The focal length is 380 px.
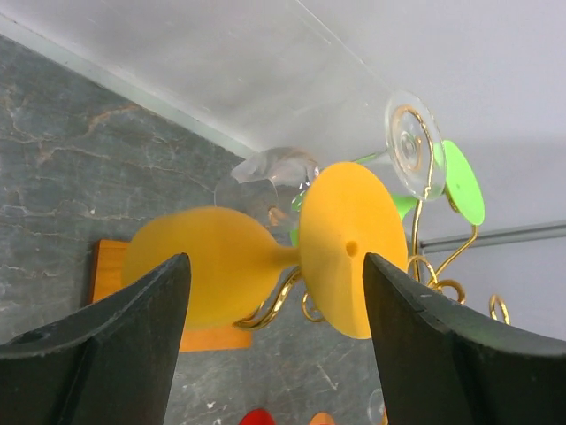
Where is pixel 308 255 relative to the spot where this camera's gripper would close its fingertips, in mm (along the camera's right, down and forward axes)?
(11, -3, -2)

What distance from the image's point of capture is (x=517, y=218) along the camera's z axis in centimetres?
81.2

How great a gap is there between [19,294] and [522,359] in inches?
16.72

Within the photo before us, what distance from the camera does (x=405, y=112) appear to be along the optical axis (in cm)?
23.5

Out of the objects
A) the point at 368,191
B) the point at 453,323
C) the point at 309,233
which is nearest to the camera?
the point at 453,323

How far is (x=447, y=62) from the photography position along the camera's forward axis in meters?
0.427

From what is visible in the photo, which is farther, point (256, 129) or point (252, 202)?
point (256, 129)

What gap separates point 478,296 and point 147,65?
0.849 m

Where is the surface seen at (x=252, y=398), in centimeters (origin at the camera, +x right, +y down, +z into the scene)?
(-4.2, 25.8, 52.6)

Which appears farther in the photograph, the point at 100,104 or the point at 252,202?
the point at 100,104

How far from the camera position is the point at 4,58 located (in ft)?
1.283

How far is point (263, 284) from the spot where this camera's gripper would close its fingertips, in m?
0.058

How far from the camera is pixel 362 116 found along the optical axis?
0.533 m

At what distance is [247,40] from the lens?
16.64 inches

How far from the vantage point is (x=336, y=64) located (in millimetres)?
444

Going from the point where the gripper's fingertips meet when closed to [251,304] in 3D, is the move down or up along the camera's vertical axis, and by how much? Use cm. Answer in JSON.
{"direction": "down", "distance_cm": 3.1}

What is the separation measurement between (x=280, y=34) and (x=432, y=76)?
185 mm

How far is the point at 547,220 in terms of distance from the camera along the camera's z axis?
809mm

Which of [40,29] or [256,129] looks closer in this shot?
[40,29]

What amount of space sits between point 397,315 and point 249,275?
0.110 m

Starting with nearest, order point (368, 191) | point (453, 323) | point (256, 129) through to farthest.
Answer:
point (453, 323)
point (368, 191)
point (256, 129)

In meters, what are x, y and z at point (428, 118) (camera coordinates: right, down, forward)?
(0.095, -0.061, 0.248)

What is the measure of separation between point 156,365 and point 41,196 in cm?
36.2

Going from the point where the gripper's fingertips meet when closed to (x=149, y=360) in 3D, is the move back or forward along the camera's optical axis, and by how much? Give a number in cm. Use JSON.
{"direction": "back", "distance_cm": 5.1}

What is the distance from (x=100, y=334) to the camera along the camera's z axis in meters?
0.075

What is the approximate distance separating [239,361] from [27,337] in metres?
0.480

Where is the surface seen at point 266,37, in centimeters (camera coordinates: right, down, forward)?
(-1.8, -19.1, 41.6)
